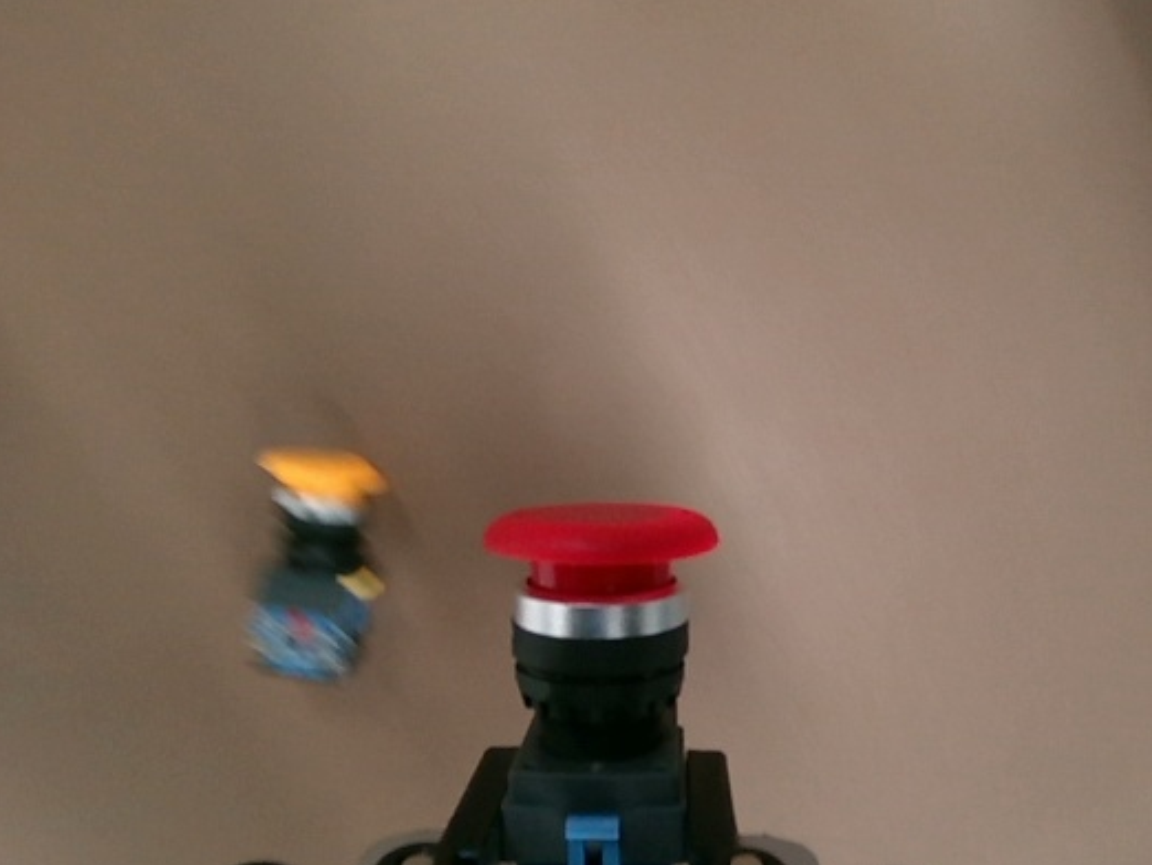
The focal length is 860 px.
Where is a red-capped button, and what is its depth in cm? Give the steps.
Location: (588, 550)
Edge pixels: (495, 551), (702, 551)
Span in the image = 702 - 495 = 207 px
True span ≈ 3.5 cm
Depth = focal length * true span / span in the image = 860 * 3.5 / 207 = 14.5 cm
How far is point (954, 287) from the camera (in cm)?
33.2
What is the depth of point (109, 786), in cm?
34.1
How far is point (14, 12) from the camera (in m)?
0.312
